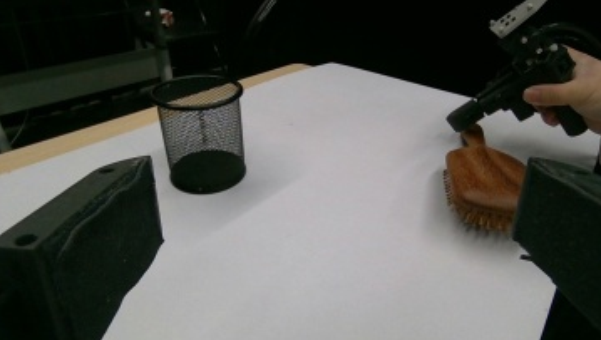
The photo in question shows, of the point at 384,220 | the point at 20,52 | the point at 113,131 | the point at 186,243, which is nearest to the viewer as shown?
the point at 186,243

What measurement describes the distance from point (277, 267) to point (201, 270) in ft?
0.20

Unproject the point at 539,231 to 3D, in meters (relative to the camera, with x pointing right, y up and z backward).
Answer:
(0.057, -0.015, -0.083)

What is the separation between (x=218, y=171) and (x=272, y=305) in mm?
159

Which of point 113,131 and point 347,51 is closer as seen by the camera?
point 113,131

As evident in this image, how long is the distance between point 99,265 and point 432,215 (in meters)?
0.33

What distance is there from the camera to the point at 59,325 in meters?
0.06

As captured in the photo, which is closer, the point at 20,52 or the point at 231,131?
the point at 231,131

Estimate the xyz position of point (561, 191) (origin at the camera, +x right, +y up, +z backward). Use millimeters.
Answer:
(57, -5, -77)

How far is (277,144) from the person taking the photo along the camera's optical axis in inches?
18.64

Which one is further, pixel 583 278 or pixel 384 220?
pixel 384 220

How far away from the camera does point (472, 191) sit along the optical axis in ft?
1.01

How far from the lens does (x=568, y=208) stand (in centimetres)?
7.5

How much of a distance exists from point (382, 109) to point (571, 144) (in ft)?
0.88

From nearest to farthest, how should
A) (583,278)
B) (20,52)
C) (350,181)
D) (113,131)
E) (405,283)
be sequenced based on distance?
(583,278)
(405,283)
(350,181)
(113,131)
(20,52)

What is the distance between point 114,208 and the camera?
0.08 meters

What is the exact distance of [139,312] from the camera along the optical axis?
259 mm

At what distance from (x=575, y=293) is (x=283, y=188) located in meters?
0.33

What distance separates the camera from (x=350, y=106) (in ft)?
1.94

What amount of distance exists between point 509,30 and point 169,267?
406 millimetres

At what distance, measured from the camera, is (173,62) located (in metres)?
2.56

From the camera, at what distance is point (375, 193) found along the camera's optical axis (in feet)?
1.26

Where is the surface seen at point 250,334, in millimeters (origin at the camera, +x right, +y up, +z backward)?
(-34, -111, -246)
